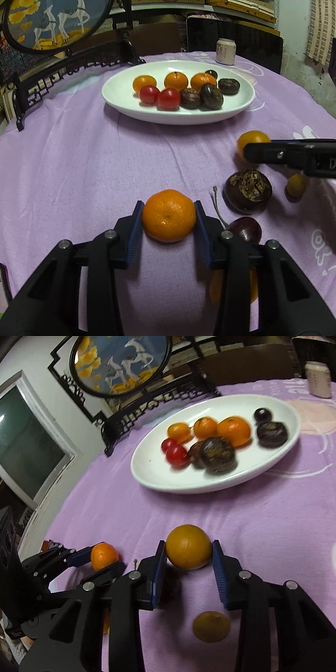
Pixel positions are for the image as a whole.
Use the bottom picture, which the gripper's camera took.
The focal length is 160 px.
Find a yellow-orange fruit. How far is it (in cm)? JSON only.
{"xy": [189, 547], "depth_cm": 10.9}
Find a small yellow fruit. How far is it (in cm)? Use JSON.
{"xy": [211, 627], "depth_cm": 7.9}
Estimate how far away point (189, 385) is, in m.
0.37
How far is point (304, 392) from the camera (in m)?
0.24
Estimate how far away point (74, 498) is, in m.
0.36
